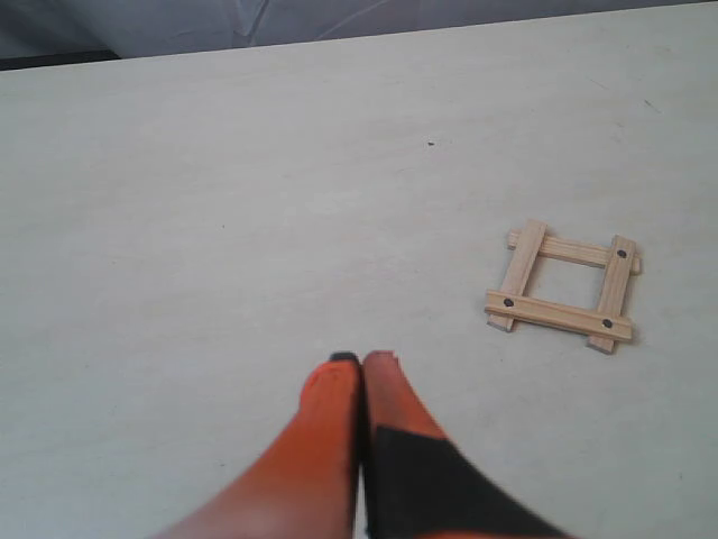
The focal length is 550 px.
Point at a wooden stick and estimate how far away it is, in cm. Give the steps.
Pixel: (574, 319)
Edges: (487, 301), (631, 331)
Apparent size = √((631 - 487)² + (331 - 301)²) = 147 px
Physical size ≈ 11.0 cm
Depth = focal length · physical size / apparent size = 550 · 11.0 / 147 = 41.2 cm
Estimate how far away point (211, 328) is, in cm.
42.1
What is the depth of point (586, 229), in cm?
50.1
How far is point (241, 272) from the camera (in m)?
0.45
